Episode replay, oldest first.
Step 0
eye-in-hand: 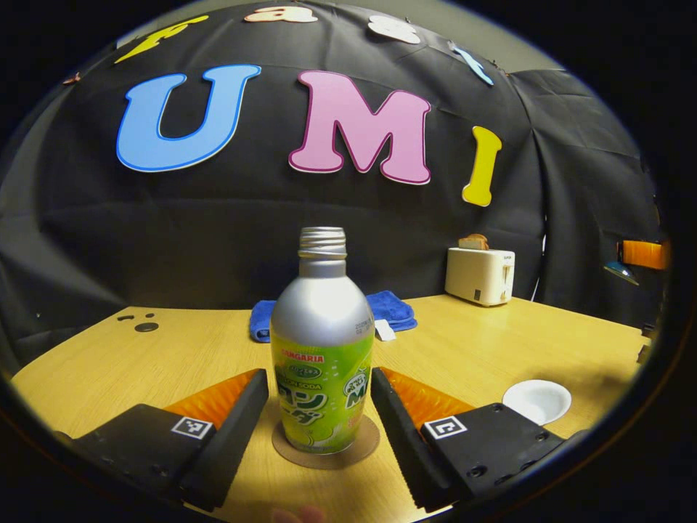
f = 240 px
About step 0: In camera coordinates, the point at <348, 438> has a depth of 131 millimetres.
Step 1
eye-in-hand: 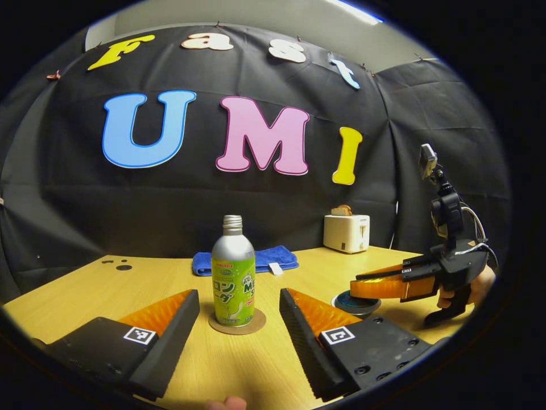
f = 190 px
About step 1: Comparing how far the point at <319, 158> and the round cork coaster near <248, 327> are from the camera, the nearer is the round cork coaster near <248, 327>.
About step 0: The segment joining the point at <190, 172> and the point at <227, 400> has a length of 574 millimetres.
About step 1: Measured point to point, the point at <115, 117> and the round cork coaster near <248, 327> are 776 millimetres apart.
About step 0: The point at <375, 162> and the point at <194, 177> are 466 millimetres apart.
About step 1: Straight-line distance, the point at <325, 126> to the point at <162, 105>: 716 millimetres.
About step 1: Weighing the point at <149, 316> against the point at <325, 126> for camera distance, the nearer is the point at <149, 316>.
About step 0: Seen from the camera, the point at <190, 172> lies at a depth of 437 millimetres.
